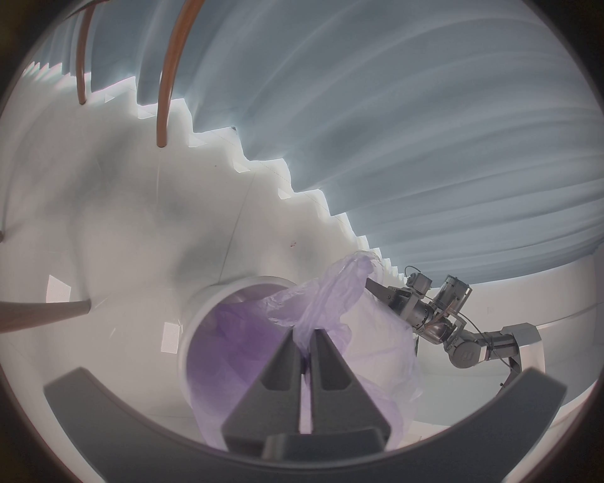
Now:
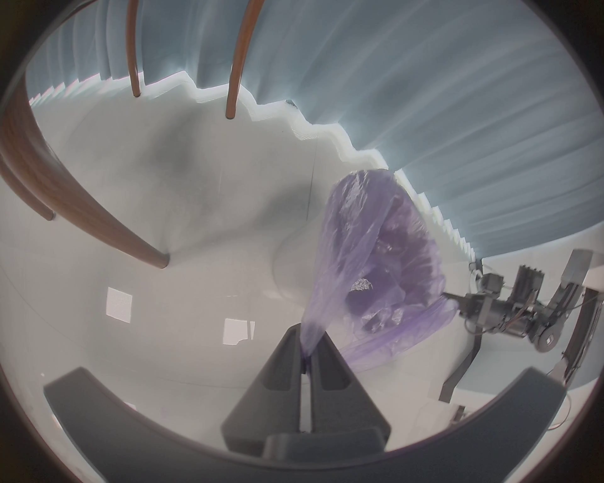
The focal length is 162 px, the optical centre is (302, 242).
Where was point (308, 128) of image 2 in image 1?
[246, 162]
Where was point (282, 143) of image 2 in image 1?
[212, 180]
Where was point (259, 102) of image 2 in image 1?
[195, 130]
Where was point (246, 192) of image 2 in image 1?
[161, 240]
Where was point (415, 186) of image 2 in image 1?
[355, 229]
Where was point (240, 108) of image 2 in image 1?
[174, 135]
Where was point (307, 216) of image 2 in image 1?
[223, 266]
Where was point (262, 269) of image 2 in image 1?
[172, 320]
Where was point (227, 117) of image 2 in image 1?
[158, 145]
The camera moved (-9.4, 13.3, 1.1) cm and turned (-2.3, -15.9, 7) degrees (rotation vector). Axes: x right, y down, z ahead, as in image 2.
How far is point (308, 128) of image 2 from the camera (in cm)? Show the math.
In image 1: (246, 162)
Lens distortion: too large to triangulate
Estimated depth: about 50.9 cm
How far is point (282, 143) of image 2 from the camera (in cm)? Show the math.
In image 1: (212, 180)
Lens distortion: too large to triangulate
Estimated depth: about 44.3 cm
